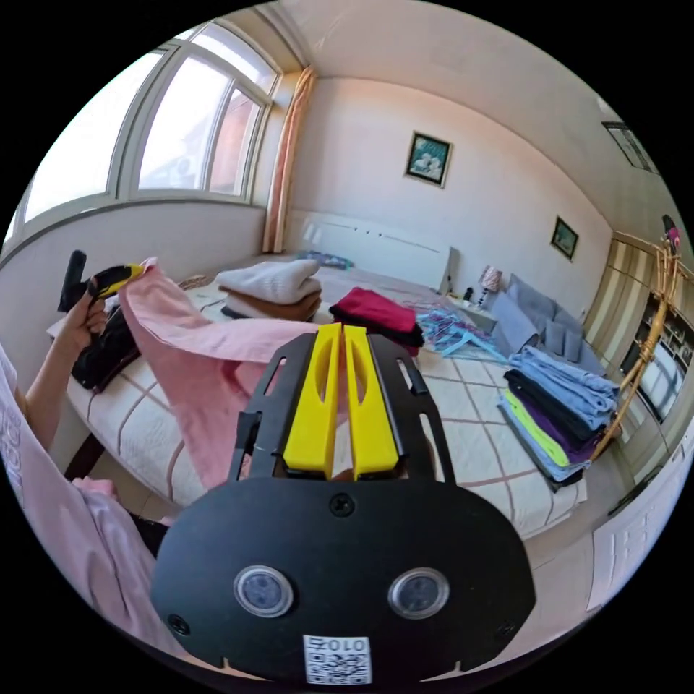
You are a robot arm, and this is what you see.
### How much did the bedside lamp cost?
I can't tell the lamp's price from the photo.

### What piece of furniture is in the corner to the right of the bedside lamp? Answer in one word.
Sofa

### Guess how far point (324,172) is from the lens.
5.9 ft

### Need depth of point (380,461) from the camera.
0.2 ft

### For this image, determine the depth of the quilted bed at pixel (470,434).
1.7 ft

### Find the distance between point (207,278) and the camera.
3.7 ft

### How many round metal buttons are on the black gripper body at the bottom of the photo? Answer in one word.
Two

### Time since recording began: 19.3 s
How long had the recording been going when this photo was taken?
19.3 seconds

